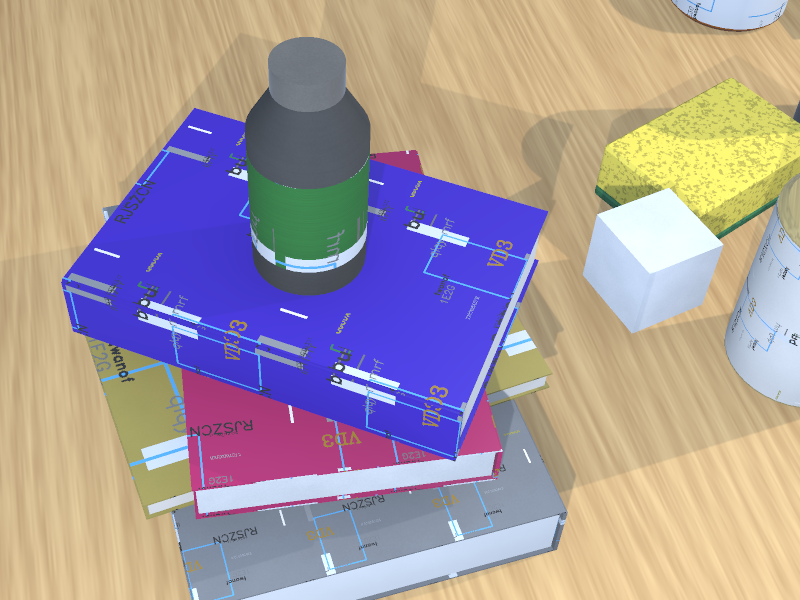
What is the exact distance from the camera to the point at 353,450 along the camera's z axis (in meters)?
0.518

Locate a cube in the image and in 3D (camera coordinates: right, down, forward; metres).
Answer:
[651,259], at (0.131, -0.021, 0.631)

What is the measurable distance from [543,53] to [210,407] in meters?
0.404

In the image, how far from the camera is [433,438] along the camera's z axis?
1.675ft

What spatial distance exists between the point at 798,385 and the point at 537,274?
15.5 cm

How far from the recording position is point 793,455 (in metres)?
0.612

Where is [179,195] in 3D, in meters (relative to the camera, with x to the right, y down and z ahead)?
(-0.103, -0.049, 0.566)

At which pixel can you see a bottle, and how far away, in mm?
(308, 171), 474 mm

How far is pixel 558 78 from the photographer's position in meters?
0.804

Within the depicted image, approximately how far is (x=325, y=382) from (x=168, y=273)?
3.46 inches

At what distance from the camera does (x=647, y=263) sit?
629 mm

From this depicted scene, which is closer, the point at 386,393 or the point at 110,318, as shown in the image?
the point at 386,393

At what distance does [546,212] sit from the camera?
570 millimetres

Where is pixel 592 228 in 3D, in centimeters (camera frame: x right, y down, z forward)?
(11.3, -4.2, 71.2)

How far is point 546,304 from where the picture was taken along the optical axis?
0.671 metres

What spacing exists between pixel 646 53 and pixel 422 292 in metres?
0.372

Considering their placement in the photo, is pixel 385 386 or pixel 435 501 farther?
pixel 435 501

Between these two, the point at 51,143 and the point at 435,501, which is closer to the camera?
the point at 435,501

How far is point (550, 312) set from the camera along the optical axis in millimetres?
668
